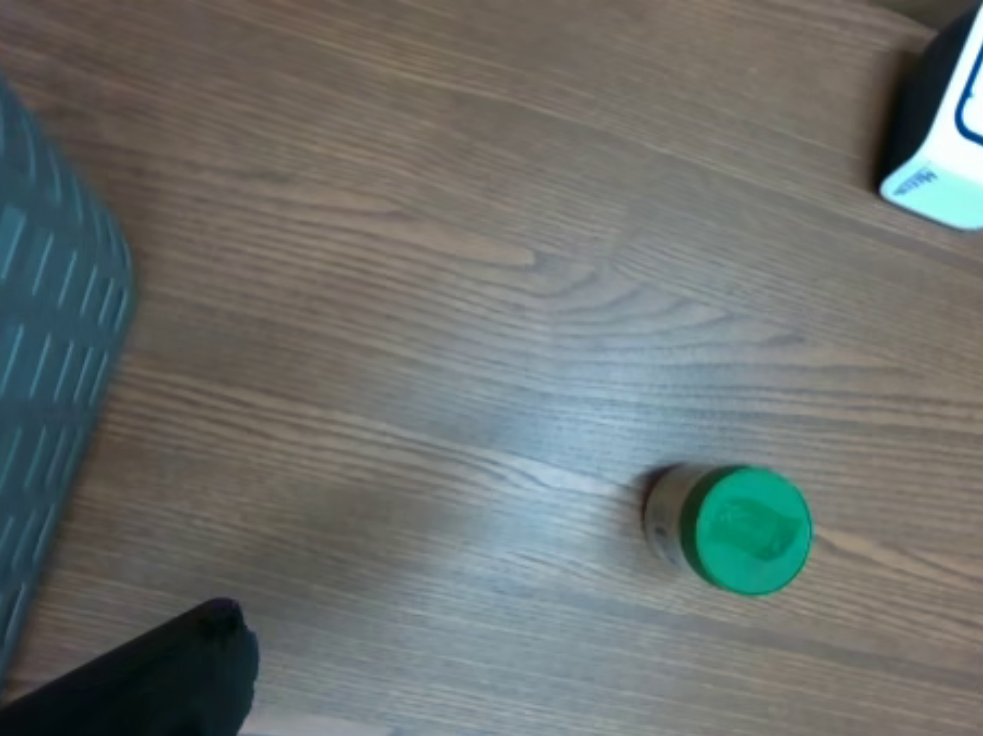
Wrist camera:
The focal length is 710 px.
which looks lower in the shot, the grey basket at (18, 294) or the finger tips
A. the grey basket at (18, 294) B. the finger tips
B
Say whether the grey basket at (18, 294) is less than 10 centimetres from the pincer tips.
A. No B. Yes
A
